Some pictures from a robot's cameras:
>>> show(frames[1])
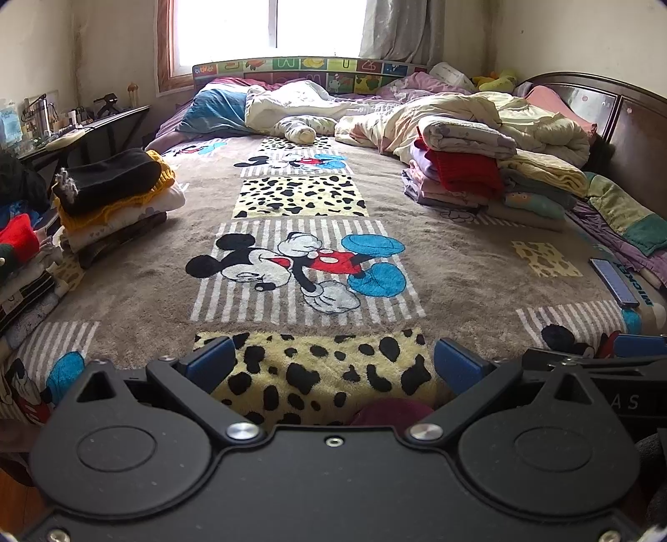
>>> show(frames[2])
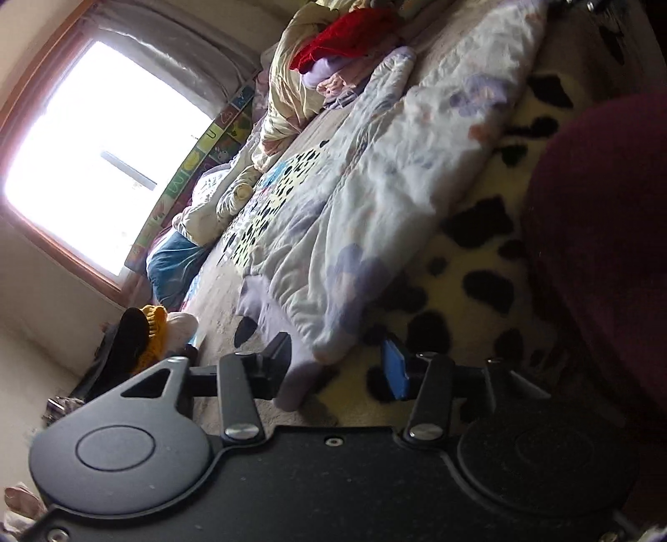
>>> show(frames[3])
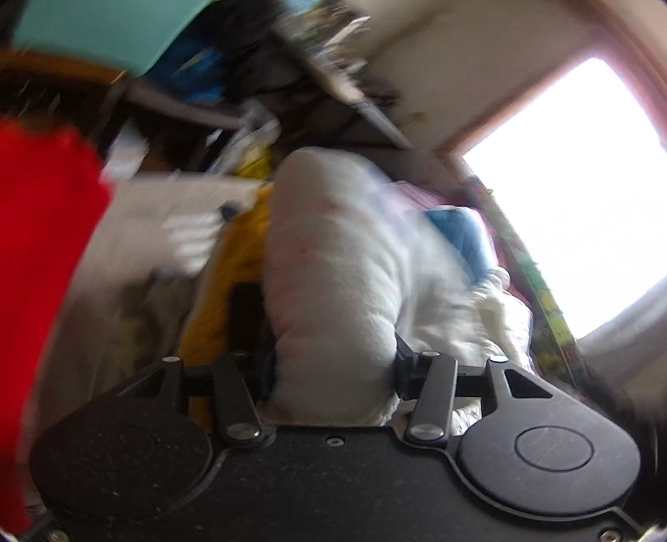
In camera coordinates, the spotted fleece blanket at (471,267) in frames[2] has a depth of 6 inches.
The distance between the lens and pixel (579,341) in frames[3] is 54 inches.
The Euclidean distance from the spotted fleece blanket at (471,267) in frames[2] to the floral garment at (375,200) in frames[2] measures 3 inches.
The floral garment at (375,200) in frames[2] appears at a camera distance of 7 inches.
